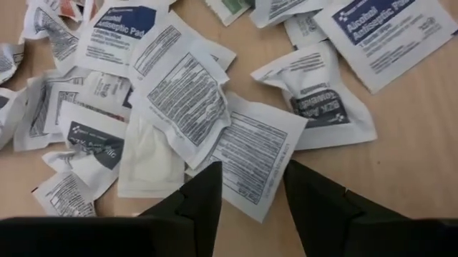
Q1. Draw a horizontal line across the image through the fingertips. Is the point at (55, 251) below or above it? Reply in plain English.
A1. In the image, the point at (55, 251) is below the fingertips.

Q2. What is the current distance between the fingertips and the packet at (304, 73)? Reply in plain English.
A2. The straight-line distance between the gripper tips and the packet at (304, 73) is 5.4 cm.

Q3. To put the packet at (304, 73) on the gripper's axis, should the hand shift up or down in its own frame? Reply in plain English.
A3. To aim directly at the packet at (304, 73), the end effector must shift, in its own frame, up.

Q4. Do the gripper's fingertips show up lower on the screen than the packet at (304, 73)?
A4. Yes.

